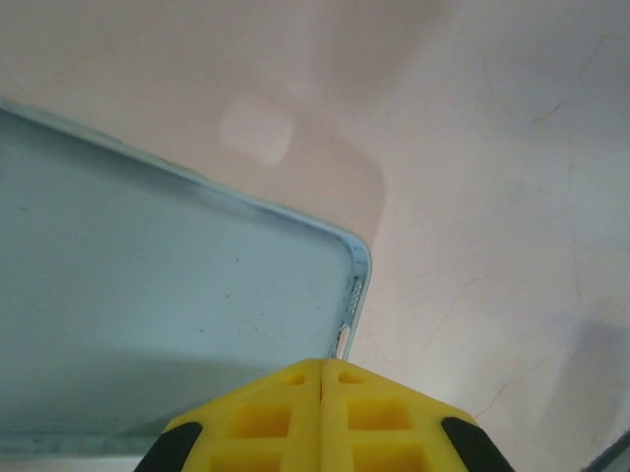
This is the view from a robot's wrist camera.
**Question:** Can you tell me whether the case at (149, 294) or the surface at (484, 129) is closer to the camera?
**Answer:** case at (149, 294)

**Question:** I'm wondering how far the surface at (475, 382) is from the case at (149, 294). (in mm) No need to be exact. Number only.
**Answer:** 153

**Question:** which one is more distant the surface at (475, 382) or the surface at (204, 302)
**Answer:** surface at (475, 382)

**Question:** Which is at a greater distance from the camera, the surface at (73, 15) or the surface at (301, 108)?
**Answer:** surface at (301, 108)

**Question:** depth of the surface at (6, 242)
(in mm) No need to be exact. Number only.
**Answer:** 88

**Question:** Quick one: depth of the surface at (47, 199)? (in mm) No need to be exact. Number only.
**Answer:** 91

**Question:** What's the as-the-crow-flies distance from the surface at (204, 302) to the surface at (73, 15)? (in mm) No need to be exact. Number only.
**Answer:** 79

